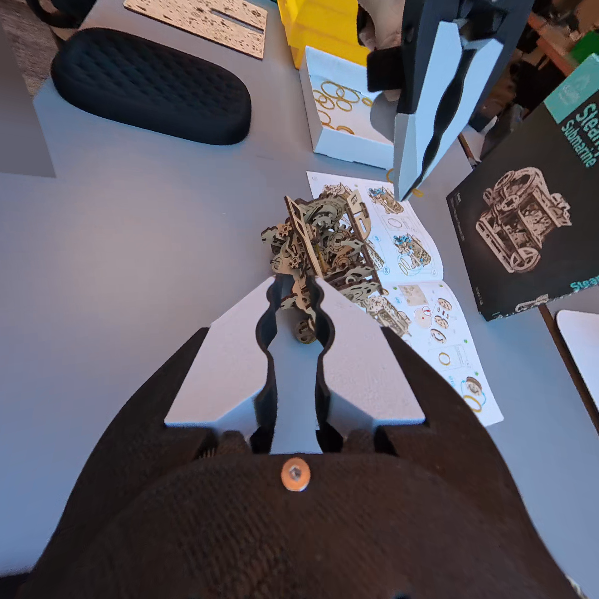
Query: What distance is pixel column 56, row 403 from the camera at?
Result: I'd say 149 mm.
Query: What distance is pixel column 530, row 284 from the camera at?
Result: I'd say 246 mm.
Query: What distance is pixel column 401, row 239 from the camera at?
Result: I'd say 294 mm.
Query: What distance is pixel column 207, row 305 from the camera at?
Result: I'd say 201 mm.
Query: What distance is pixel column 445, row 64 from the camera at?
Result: I'd say 148 mm.
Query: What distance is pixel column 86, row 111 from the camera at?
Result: I'd say 241 mm.
